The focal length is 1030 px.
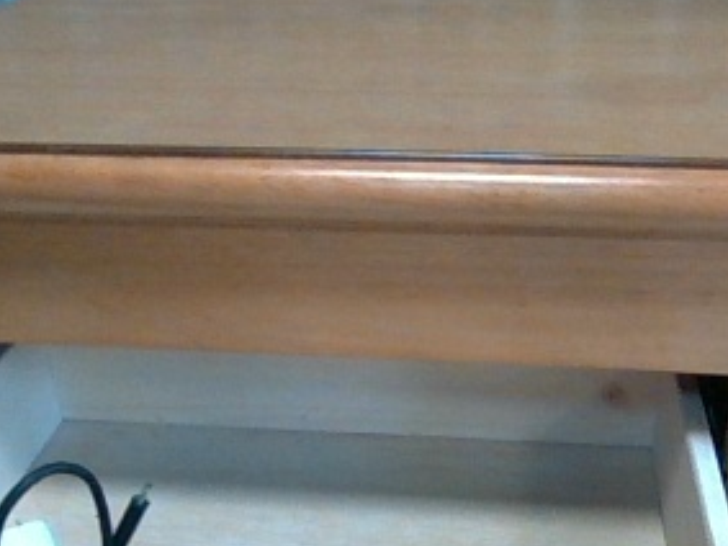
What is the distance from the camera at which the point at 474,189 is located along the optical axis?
0.376 metres

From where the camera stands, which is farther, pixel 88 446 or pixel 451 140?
pixel 88 446

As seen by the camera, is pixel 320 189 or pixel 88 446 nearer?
pixel 320 189

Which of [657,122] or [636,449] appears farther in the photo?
[636,449]

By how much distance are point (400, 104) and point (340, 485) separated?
0.644 feet

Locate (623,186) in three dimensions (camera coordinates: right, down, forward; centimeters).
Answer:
(9.3, -3.0, 36.9)

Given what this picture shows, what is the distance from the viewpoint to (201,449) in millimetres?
547

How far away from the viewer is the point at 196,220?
407 millimetres

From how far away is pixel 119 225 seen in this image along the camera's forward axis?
414mm

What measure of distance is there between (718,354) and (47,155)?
272mm

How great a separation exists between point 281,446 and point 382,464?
57 mm

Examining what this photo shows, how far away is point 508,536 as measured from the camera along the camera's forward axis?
0.476m

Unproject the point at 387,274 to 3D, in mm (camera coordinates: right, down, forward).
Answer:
(9, 1, 405)

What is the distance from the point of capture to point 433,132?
1.332 ft

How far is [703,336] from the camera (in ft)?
1.297

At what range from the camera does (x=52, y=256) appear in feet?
1.398

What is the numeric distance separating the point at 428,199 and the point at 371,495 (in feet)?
0.619

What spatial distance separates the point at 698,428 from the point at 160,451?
0.280 meters

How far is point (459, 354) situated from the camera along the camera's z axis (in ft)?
1.368

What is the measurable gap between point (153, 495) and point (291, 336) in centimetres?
14.7

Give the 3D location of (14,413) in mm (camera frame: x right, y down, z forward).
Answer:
(-179, 72, 525)
